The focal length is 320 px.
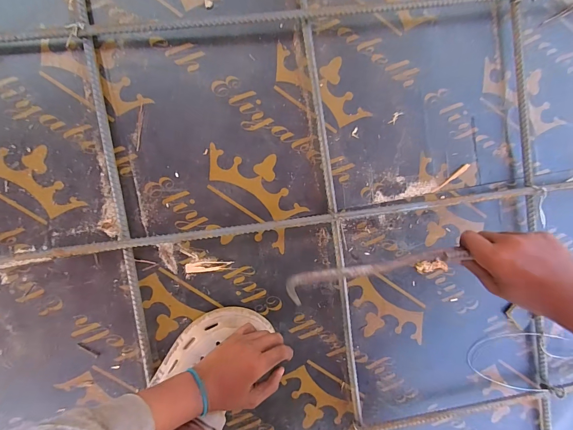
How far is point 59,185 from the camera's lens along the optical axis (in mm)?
460

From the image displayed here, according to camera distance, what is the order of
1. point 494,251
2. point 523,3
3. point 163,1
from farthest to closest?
point 523,3 → point 163,1 → point 494,251

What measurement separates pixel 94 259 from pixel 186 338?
179 mm

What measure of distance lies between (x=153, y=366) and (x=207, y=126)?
36.8 cm

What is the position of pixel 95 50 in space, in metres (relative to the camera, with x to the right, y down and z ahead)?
(-0.268, -0.231, 0.447)

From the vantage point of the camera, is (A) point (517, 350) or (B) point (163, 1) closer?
(B) point (163, 1)

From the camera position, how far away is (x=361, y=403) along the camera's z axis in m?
0.519

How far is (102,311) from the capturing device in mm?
475

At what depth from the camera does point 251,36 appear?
468mm

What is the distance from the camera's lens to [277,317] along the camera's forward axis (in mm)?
503

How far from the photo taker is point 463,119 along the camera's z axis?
1.658 ft

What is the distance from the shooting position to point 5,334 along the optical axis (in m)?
0.464

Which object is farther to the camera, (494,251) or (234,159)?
(234,159)

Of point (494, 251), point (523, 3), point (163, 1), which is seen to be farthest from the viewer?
point (523, 3)

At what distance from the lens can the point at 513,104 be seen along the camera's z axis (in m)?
0.508

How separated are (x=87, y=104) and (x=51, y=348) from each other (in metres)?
0.359

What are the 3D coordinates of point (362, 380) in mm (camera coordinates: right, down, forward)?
(124, 270, 519)

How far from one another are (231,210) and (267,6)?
0.304 m

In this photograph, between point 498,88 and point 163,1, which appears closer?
point 163,1

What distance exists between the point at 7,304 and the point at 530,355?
0.834 m

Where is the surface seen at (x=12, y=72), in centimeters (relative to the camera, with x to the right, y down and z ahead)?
(-38.1, -19.8, 44.3)

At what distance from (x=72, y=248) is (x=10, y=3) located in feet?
1.117

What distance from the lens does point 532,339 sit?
543 mm
